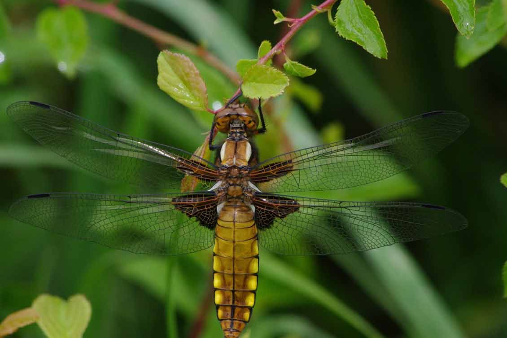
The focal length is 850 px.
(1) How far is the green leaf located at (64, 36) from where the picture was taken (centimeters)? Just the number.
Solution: 15.9
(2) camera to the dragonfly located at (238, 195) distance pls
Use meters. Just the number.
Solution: 0.145
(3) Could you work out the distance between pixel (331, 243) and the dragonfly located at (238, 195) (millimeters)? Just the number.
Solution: 19
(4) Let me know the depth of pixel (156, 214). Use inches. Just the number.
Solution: 5.9
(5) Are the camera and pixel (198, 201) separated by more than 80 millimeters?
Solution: Yep
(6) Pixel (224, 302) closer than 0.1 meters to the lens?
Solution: Nope
